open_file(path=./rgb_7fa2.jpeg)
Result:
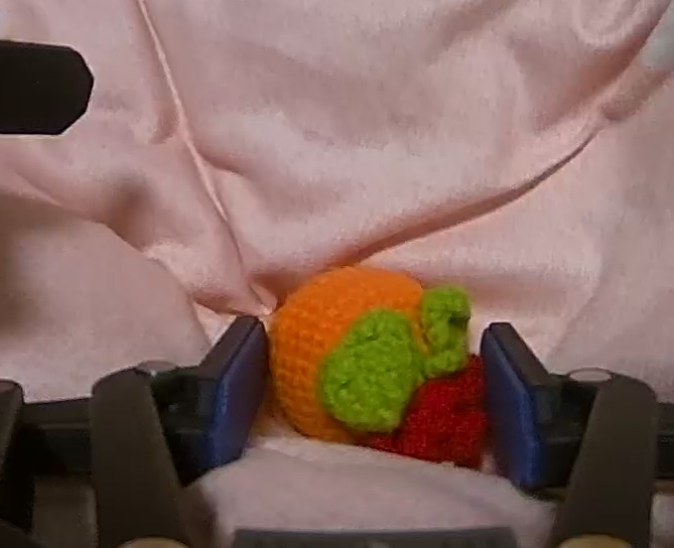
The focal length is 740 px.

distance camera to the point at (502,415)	11.8 cm
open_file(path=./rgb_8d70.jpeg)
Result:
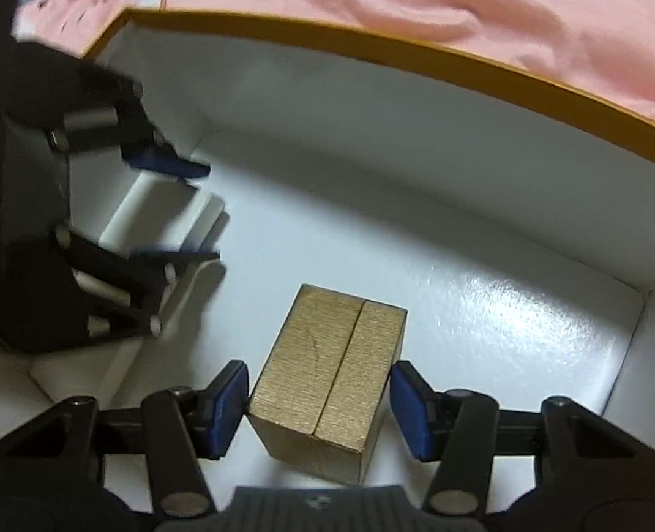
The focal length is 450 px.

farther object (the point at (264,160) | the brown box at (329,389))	The point at (264,160)
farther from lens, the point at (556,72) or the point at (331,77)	The point at (556,72)
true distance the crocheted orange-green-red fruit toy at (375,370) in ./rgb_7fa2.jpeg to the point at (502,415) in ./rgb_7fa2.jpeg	2.6 cm
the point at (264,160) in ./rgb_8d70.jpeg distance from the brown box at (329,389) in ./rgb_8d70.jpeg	17.8 cm
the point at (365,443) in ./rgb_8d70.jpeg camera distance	12.9 cm
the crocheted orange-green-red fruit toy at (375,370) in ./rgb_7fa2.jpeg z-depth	13.4 cm
